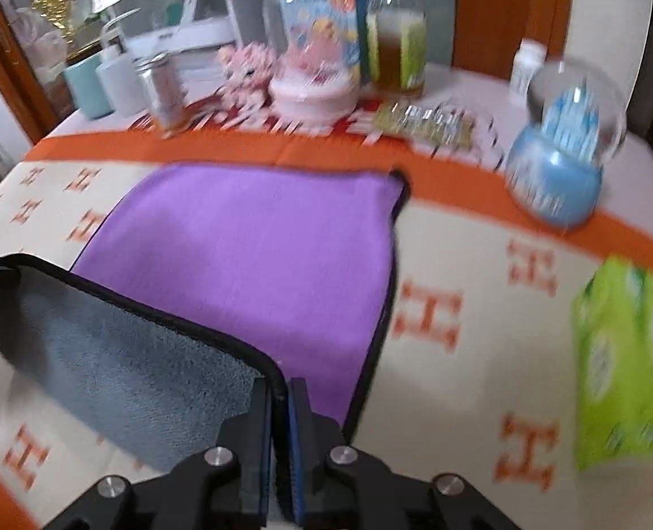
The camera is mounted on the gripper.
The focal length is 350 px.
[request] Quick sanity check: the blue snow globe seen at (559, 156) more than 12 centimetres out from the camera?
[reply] yes
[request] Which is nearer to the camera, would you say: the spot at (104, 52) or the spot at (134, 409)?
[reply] spot at (134, 409)
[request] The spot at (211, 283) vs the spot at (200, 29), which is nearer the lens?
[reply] spot at (211, 283)
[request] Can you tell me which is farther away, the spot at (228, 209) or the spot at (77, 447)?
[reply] spot at (228, 209)
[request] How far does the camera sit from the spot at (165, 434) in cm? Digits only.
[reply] 15.5
